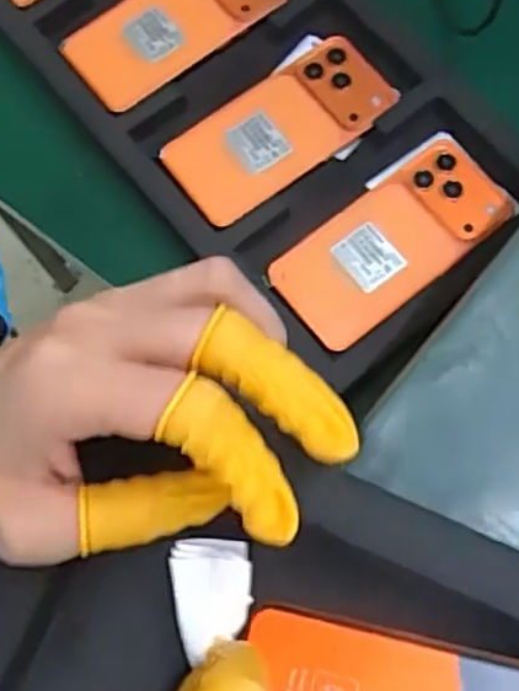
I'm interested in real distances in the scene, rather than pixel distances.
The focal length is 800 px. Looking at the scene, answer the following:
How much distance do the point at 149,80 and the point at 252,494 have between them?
43.5 cm

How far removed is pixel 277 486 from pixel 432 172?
378mm

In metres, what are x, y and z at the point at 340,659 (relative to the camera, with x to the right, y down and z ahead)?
(0.025, 0.096, 0.243)

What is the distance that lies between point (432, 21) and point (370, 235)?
170 millimetres

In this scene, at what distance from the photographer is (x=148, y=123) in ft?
1.839

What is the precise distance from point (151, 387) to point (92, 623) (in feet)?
0.323

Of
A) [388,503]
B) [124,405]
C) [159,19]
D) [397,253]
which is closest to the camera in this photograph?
[124,405]

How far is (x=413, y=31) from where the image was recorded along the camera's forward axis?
0.568 meters

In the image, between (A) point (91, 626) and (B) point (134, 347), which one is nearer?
(B) point (134, 347)

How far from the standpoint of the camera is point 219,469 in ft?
0.693

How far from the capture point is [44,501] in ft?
0.745

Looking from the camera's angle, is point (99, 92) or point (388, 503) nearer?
point (388, 503)

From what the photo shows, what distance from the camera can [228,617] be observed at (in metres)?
0.246

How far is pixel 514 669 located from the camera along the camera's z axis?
0.230 m

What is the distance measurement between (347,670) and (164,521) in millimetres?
72

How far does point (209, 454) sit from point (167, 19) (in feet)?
1.509

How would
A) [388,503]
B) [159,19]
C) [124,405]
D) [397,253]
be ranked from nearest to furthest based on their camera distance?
[124,405] → [388,503] → [397,253] → [159,19]

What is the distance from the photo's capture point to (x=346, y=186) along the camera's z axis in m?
0.554

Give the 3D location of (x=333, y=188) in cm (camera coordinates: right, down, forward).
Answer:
(5.1, -10.8, 55.3)

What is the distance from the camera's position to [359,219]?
53.6 cm

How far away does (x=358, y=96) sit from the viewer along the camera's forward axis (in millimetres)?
567

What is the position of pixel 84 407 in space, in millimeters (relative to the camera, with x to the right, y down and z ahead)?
(-47, 17, 217)
